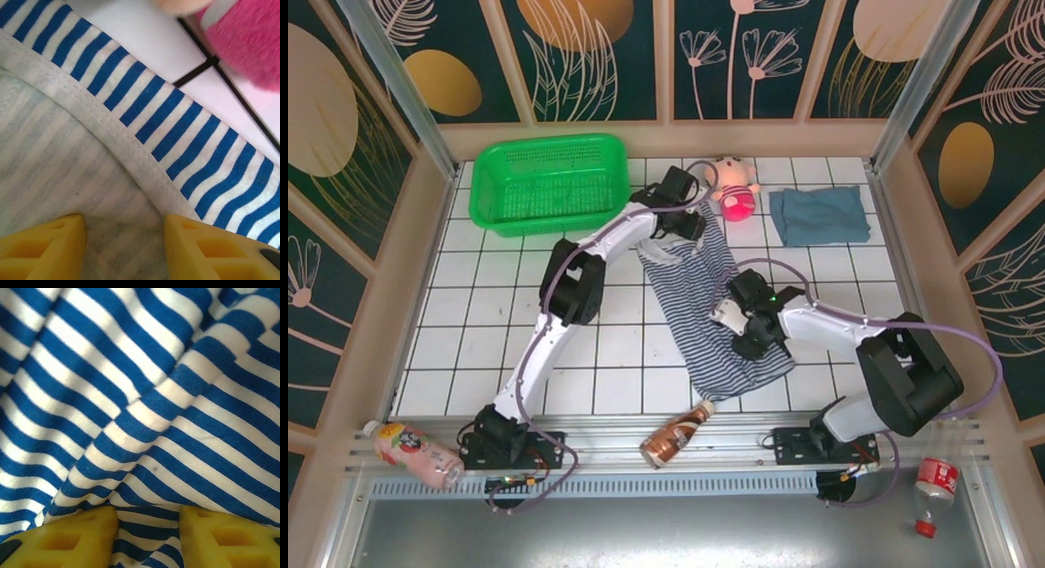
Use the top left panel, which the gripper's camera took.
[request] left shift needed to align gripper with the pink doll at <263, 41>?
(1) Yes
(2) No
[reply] (2) No
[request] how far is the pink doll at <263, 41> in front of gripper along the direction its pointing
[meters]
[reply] 0.014 meters
